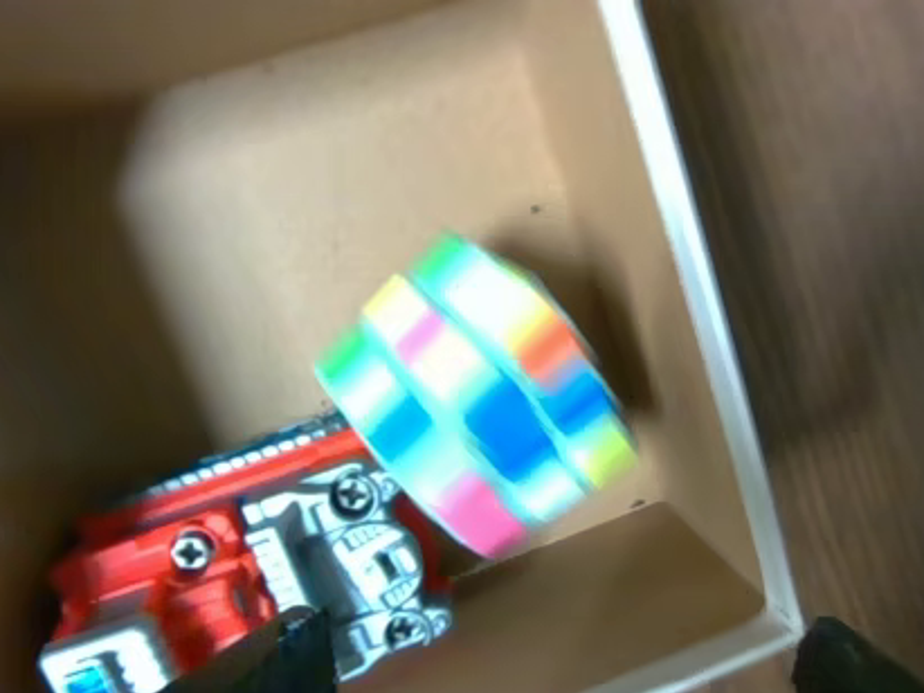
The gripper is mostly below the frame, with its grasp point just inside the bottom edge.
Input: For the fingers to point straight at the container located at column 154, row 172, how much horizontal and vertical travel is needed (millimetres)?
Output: 124 mm to the left; 43 mm up
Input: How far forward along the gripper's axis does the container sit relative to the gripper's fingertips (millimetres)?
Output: 156 mm
